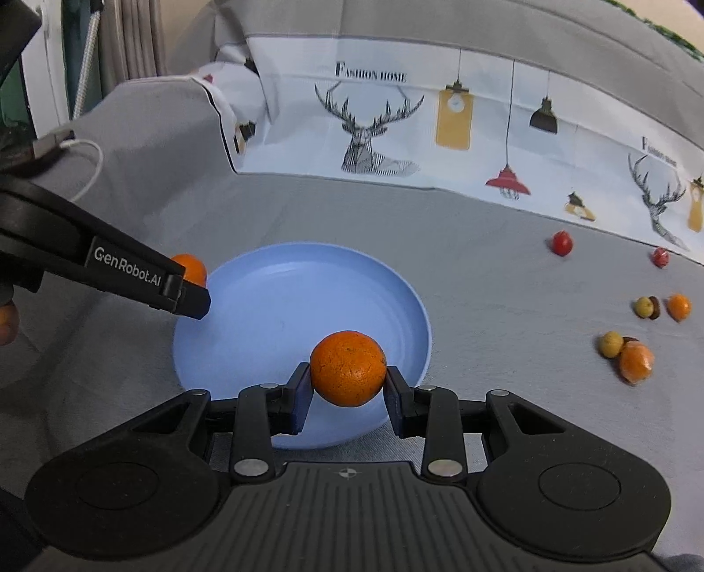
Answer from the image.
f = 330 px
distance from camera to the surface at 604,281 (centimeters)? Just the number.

32.6

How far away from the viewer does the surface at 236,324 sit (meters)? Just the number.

0.260

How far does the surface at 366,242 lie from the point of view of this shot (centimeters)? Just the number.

35.9

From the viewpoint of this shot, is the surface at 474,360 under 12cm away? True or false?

false

